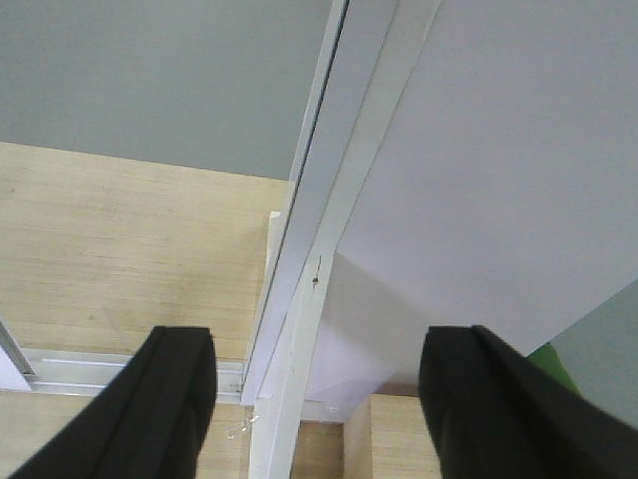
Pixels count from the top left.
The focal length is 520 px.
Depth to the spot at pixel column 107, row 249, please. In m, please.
1.221

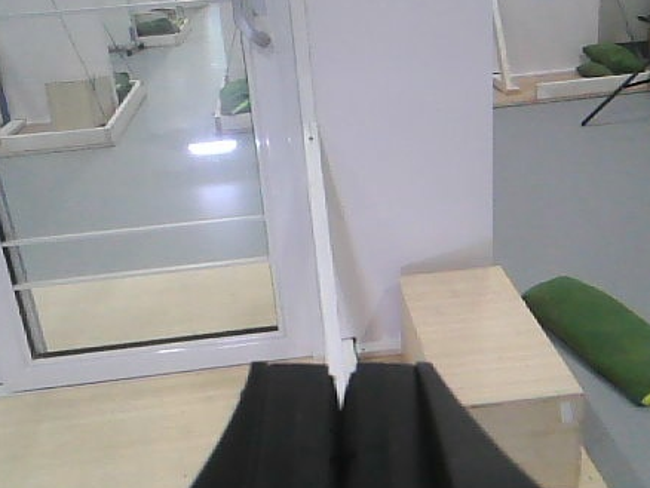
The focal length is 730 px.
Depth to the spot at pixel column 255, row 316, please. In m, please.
1.741

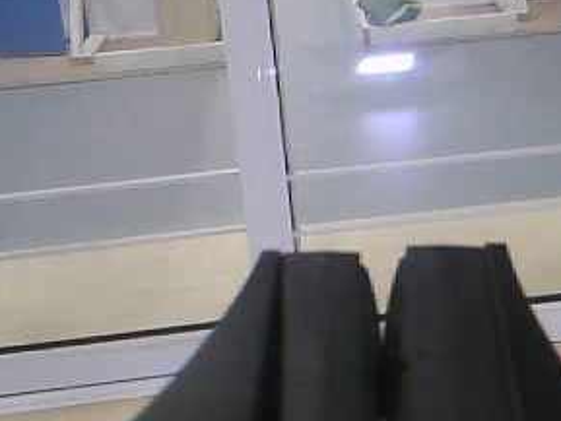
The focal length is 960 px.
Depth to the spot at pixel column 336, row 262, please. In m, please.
0.123

